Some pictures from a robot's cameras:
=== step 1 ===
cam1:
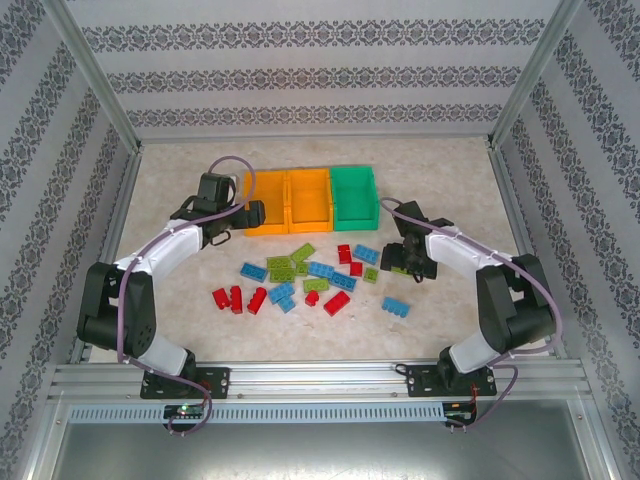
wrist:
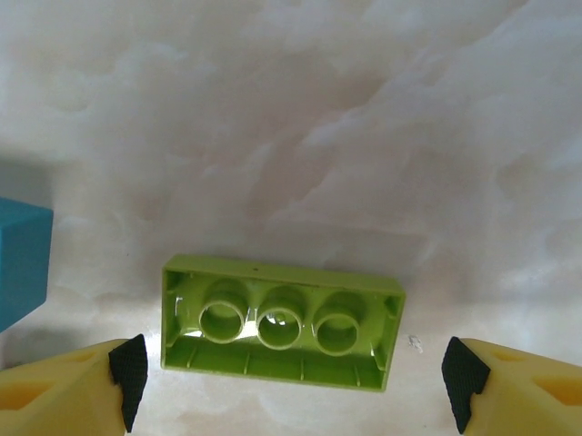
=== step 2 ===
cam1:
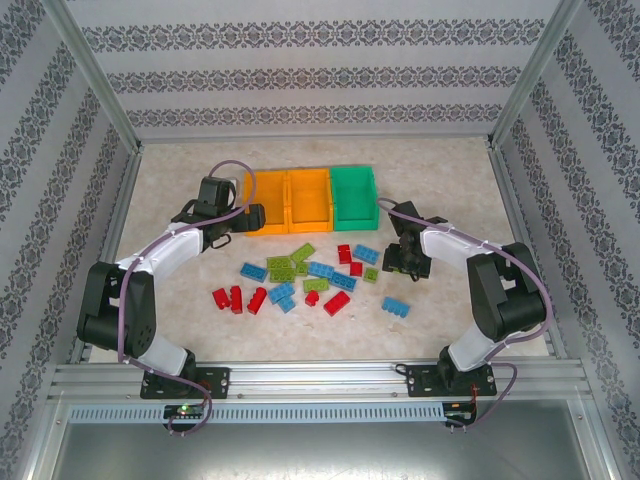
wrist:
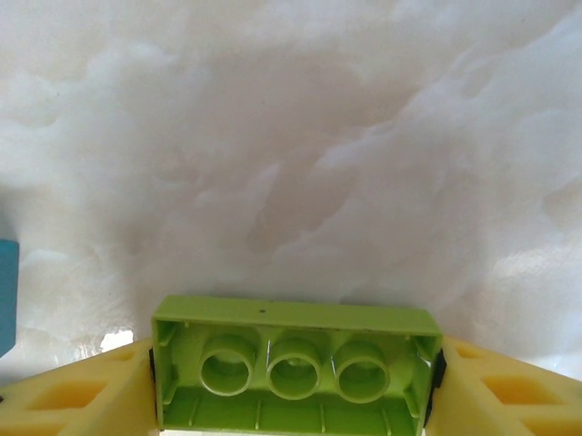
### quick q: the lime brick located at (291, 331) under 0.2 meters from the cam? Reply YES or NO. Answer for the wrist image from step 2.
YES.

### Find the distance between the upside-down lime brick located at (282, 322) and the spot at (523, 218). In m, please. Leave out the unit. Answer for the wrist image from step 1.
0.076

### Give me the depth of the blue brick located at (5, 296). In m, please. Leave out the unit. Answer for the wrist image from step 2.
0.087

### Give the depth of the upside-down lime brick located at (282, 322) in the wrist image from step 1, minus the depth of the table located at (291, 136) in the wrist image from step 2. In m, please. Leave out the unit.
0.026

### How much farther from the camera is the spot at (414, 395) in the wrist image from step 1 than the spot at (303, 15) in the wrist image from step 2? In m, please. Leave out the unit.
0.044

